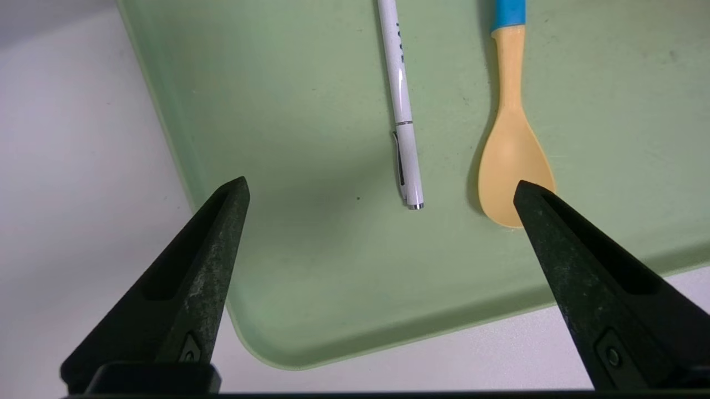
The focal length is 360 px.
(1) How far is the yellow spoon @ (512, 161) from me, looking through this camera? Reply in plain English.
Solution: The distance from the camera to the yellow spoon @ (512, 161) is 19.5 cm.
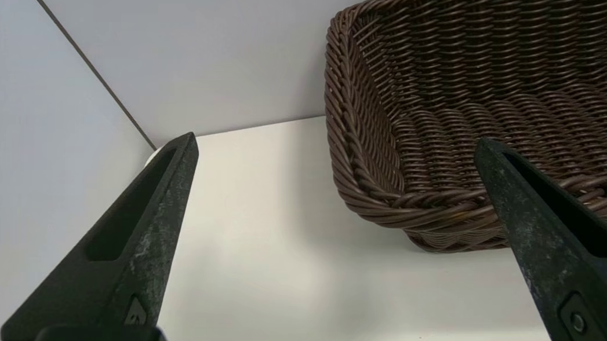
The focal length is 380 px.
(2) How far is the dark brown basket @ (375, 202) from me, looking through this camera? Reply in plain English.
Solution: The distance from the camera to the dark brown basket @ (375, 202) is 17.2 cm.
